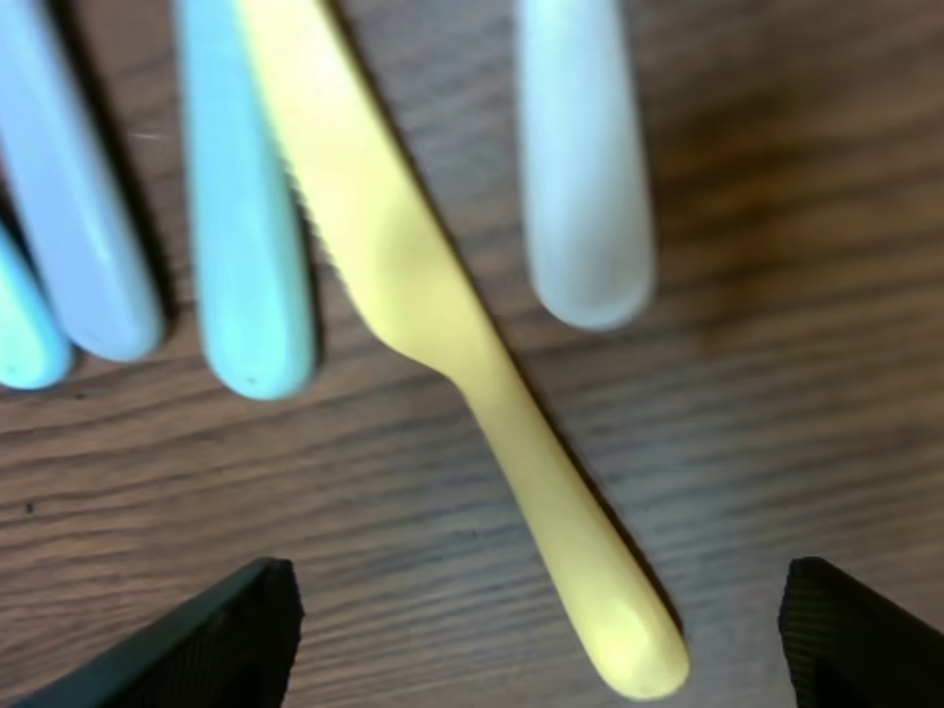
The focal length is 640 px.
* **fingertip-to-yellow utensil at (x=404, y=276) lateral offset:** Left: 25 millimetres.
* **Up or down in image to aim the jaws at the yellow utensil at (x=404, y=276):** Up.
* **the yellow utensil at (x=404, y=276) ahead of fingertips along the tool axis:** 46 millimetres.
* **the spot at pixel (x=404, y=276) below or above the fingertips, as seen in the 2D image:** Above.
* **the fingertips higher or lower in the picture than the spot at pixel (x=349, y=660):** Higher.
